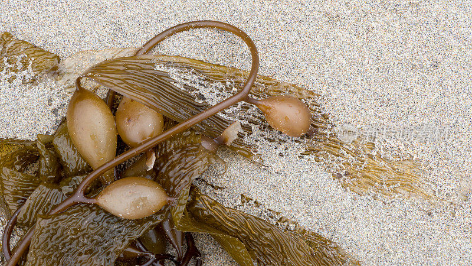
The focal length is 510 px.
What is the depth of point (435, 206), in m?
0.428
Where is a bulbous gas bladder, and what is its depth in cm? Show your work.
Pixel: (92, 129)
Edges: (78, 87), (109, 181)
Apparent size = sqrt((109 - 78)^2 + (181 - 87)^2) = 99 px
Physical size: about 7.8 cm
Depth = focal length * physical size / apparent size = 510 * 7.8 / 99 = 40.2 cm
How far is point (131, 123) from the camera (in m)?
0.402
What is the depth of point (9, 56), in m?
0.444
